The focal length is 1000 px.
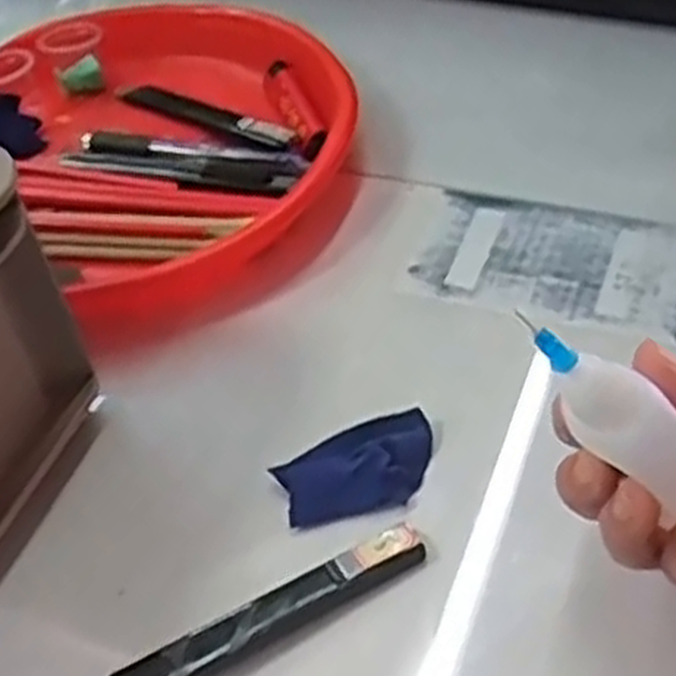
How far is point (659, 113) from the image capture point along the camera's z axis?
0.527m

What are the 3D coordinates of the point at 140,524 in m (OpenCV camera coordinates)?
(-0.077, 0.073, 0.395)

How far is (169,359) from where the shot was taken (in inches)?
17.52

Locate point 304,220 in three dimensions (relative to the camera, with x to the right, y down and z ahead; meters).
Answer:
(-0.017, -0.058, 0.492)

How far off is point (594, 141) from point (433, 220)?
11.4 centimetres

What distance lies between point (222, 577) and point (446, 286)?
174 mm

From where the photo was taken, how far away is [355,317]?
45.9 cm

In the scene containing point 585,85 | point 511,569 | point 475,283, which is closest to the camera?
point 511,569

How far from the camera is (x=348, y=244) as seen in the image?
0.483 m

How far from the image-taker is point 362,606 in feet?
1.166

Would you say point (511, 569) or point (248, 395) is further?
point (248, 395)

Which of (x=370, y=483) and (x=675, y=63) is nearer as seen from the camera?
(x=370, y=483)

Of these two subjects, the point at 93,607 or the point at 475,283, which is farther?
the point at 475,283

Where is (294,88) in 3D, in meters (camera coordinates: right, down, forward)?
(-0.025, -0.140, 0.560)

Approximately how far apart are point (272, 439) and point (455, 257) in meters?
0.131

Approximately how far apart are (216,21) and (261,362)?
255 millimetres

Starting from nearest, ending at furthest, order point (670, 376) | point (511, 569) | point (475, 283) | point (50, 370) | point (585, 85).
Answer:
point (670, 376) < point (511, 569) < point (50, 370) < point (475, 283) < point (585, 85)

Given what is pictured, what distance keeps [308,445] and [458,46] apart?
297 millimetres

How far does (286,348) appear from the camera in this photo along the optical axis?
44.8cm

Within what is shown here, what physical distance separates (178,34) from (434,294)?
0.876ft

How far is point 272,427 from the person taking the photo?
0.417 metres

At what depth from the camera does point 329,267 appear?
0.475 metres

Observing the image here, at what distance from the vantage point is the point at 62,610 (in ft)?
1.207
